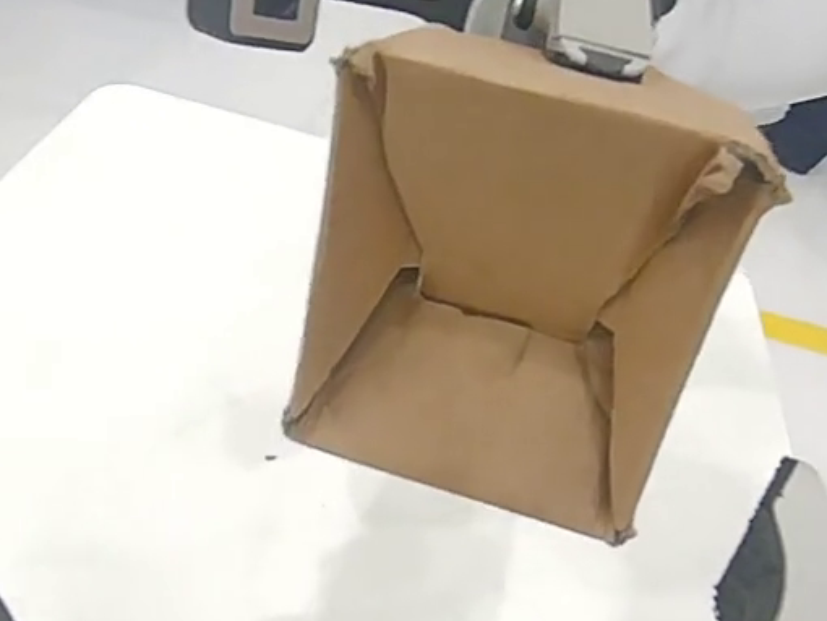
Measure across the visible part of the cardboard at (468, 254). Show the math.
True span ~ 7.3 cm
Endpoints: (325, 210), (705, 329)
Span in pixels = sqrt((705 - 325)**2 + (329 - 210)**2) = 398 px
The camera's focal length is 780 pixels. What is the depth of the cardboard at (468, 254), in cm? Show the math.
Distance from the camera = focal length * true span / span in pixels = 780 * 7.3 / 398 = 14.3 cm
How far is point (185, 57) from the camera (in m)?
2.020
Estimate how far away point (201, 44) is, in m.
2.086
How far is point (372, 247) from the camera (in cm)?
15.4
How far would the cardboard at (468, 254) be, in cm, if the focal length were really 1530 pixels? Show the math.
Distance from the camera = focal length * true span / span in pixels = 1530 * 7.3 / 398 = 28.1 cm
